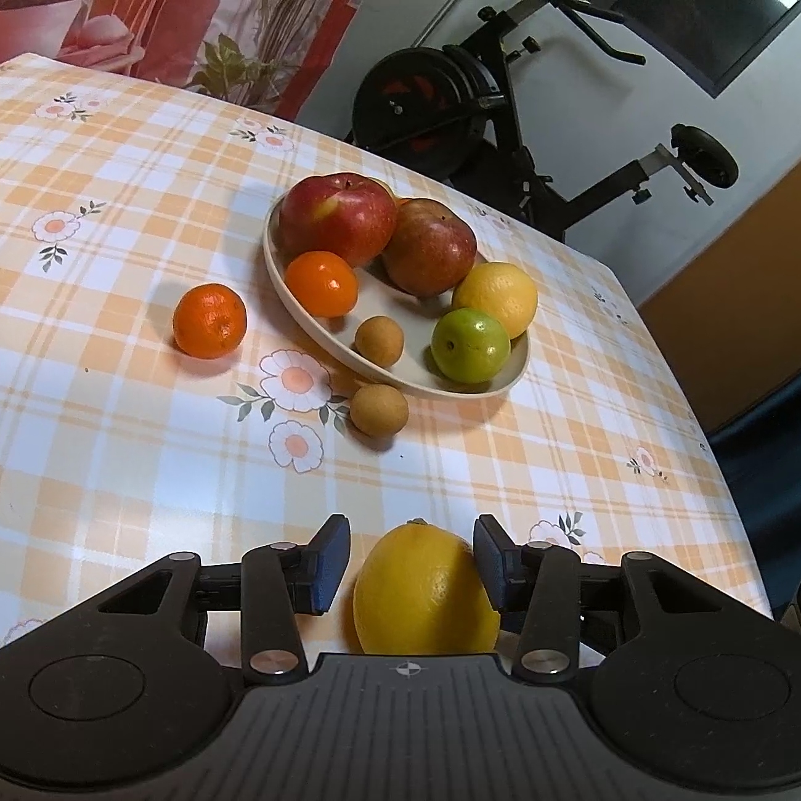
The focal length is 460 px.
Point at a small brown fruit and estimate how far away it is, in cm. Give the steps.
Pixel: (379, 340)
Opposite edges: (360, 326), (401, 353)
Span in the image = √((401 - 360)² + (353 - 326)²) = 49 px
Real span ≈ 2.7 cm
Distance from the camera = focal length × real span / span in the image = 460 × 2.7 / 49 = 25.3 cm
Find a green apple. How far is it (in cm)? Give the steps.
Pixel: (468, 345)
Opposite edges: (434, 329), (503, 363)
Span in the image = √((503 - 434)² + (363 - 329)²) = 77 px
Real span ≈ 4.5 cm
Distance from the camera = focal length × real span / span in the image = 460 × 4.5 / 77 = 26.9 cm
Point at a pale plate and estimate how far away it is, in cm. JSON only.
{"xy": [379, 290], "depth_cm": 29.9}
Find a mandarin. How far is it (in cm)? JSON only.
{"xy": [208, 318], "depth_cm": 18.8}
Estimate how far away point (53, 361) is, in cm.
16.2
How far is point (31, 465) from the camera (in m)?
0.137
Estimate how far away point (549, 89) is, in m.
1.178
